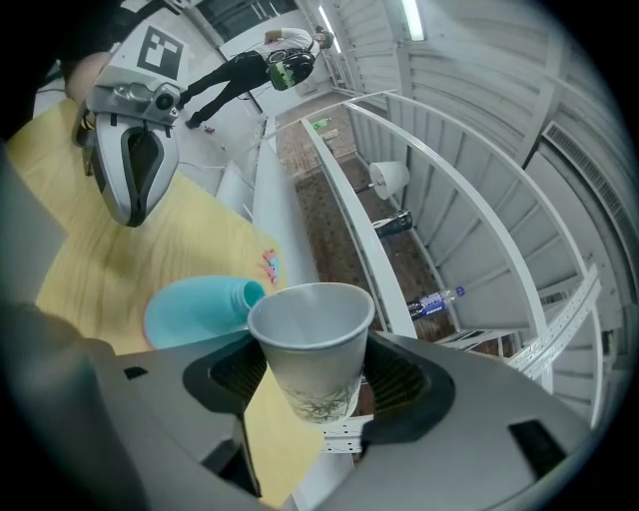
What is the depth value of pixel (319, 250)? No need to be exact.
1257 mm
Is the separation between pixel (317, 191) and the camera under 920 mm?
No
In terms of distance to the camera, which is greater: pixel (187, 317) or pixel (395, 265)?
Pixel (395, 265)
